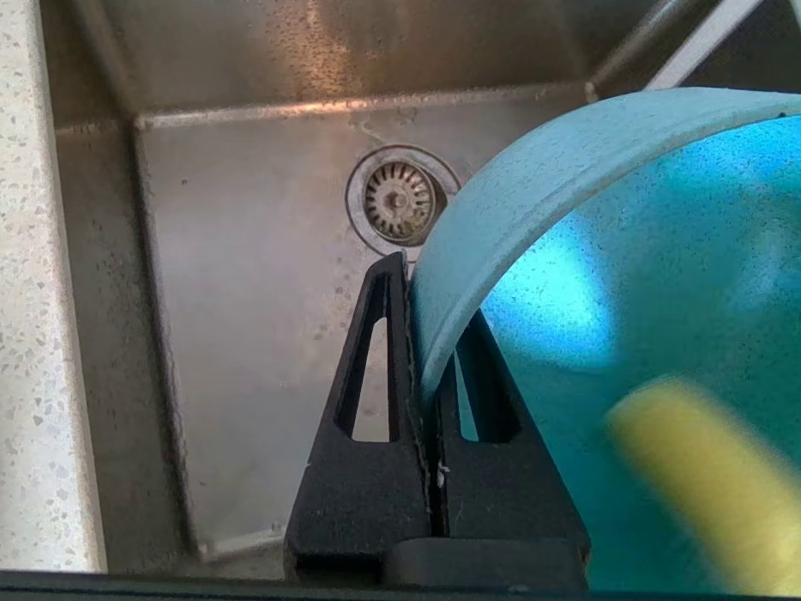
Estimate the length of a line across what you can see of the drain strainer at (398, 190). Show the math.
True span ~ 9.9 cm
Opposite edges: (367, 243), (423, 151)
Span in the image = sqrt((423 - 367)**2 + (243 - 151)**2) = 108 px
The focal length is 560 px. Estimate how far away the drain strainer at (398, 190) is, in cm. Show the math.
Distance from the camera = focal length * true span / span in the image = 560 * 9.9 / 108 = 51.3 cm
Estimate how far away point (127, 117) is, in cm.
41.7
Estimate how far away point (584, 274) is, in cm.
14.8
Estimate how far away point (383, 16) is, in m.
0.389
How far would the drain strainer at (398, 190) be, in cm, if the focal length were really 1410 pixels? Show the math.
Distance from the camera = focal length * true span / span in the image = 1410 * 9.9 / 108 = 129.2 cm
